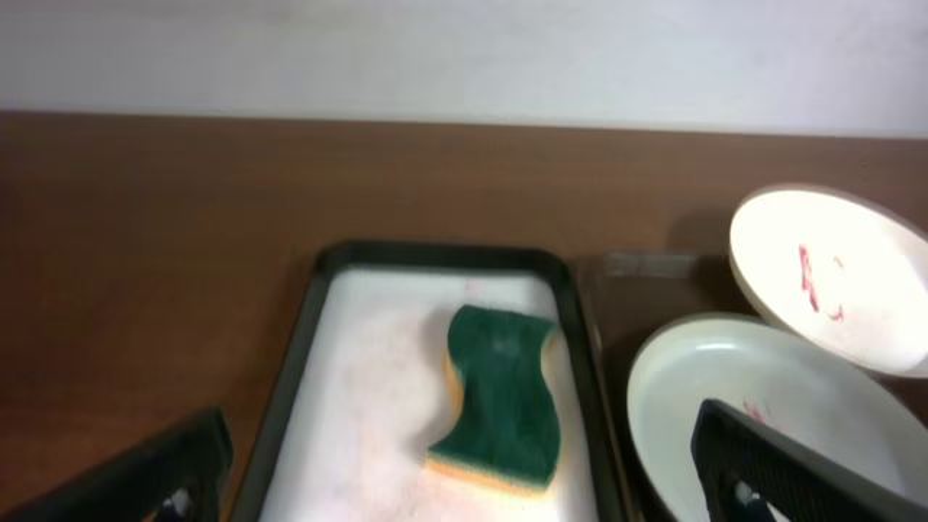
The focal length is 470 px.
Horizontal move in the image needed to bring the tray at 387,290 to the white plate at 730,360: right.
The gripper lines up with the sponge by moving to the right.
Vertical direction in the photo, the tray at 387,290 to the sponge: down.
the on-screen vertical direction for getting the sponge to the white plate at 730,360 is up
